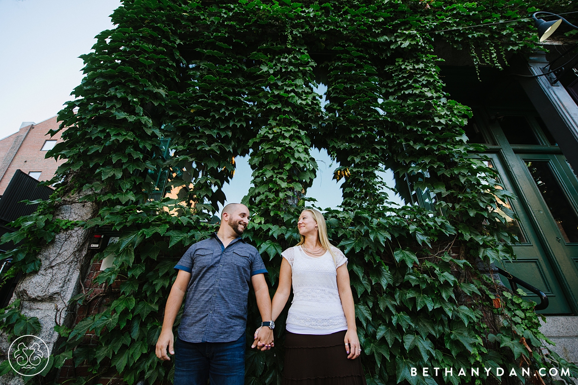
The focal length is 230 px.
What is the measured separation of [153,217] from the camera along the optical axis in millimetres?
2402

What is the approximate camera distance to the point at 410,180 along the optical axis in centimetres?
346

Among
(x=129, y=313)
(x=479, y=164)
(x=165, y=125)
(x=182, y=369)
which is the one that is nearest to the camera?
(x=182, y=369)

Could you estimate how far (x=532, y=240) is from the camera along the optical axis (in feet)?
11.7

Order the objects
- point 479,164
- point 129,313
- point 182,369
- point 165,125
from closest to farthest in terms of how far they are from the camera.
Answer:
point 182,369, point 129,313, point 479,164, point 165,125

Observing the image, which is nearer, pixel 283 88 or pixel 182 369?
pixel 182 369

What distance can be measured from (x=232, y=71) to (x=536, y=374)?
5.02 metres

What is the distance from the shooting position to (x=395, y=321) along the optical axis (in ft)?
7.06

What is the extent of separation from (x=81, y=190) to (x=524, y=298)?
6.09m

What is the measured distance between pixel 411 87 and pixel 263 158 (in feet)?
8.73

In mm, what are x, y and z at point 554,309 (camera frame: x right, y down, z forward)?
(3670, 1621, 3166)

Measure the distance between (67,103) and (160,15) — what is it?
1.94 m

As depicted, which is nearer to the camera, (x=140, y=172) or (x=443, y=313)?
(x=443, y=313)

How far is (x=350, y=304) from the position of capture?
5.78ft

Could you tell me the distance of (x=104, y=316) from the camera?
2131 millimetres

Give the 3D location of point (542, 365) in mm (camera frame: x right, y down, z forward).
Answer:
(2352, 1611, 2123)

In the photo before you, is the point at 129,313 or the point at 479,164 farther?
the point at 479,164

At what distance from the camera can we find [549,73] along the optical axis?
3740 millimetres

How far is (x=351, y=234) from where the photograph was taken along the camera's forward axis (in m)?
2.35

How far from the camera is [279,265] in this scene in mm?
2268

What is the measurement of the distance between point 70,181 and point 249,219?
2.25 metres

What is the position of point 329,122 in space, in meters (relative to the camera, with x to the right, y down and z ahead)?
(0.59, -1.02, 3.34)

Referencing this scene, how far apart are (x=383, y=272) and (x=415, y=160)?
1.76 meters
